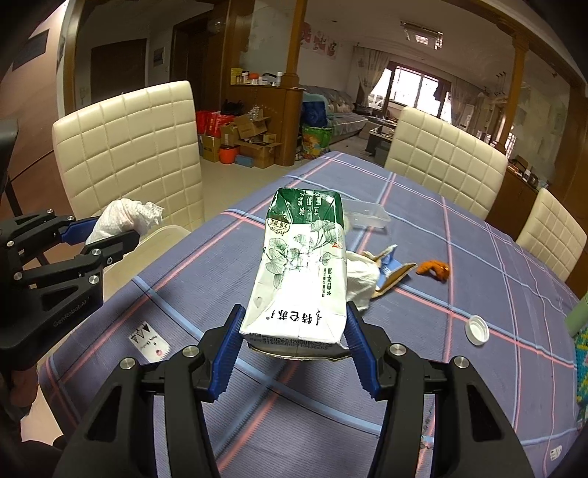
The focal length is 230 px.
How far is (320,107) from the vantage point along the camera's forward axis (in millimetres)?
2335

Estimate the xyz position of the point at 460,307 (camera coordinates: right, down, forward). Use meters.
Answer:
(0.223, 0.077, 0.235)

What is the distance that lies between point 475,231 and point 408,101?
576.7cm

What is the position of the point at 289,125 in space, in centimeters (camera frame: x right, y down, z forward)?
(-4.8, -126.7, 206.0)

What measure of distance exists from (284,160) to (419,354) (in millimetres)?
2380

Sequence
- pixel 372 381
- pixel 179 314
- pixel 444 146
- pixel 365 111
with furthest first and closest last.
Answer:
pixel 365 111 → pixel 444 146 → pixel 179 314 → pixel 372 381

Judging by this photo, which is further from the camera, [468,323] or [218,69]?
[218,69]

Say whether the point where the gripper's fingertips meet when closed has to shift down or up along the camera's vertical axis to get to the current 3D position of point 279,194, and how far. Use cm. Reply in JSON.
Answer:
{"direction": "up", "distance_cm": 7.4}

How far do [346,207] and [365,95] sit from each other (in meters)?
5.998

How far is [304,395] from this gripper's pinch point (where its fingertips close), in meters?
0.085

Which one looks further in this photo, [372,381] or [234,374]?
[234,374]

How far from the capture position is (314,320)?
105 millimetres

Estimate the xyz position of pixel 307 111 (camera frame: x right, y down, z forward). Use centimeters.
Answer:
(16.3, -165.9, 234.0)

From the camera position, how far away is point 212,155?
2237 mm

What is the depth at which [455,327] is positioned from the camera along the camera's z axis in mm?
213

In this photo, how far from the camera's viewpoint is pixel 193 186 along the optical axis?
1.999 feet

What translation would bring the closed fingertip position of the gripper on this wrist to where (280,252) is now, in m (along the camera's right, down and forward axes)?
(-0.008, -0.035, 0.000)

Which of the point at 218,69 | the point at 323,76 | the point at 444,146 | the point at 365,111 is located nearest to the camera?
the point at 444,146

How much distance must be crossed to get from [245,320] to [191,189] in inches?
24.33

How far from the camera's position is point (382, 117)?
4699 millimetres

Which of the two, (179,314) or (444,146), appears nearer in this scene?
(179,314)

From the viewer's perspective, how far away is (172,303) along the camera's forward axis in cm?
20.0

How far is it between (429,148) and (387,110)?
18.159 feet

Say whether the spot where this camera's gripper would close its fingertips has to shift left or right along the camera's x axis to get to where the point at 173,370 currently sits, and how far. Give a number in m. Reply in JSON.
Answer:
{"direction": "left", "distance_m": 0.042}

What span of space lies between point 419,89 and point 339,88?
2.024m

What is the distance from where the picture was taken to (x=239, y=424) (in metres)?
0.130

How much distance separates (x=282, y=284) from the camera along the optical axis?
0.119 metres
